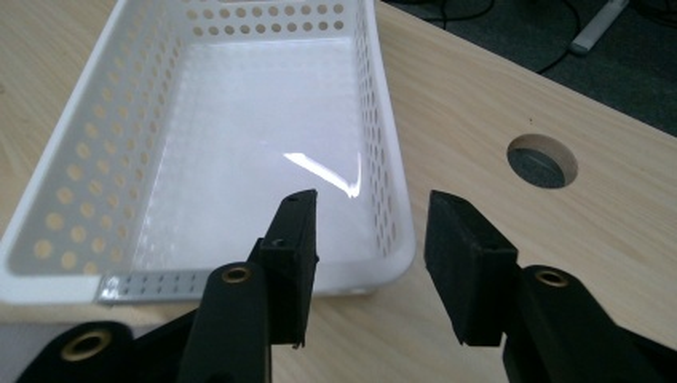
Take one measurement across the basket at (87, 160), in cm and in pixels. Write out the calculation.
Actual size: about 17.8 cm
Edges: (44, 153), (399, 147)
Size in pixels = sqrt((399 - 44)^2 + (153 - 147)^2) = 355 px
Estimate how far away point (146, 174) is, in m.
0.24
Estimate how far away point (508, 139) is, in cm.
26.2
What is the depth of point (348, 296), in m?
0.20
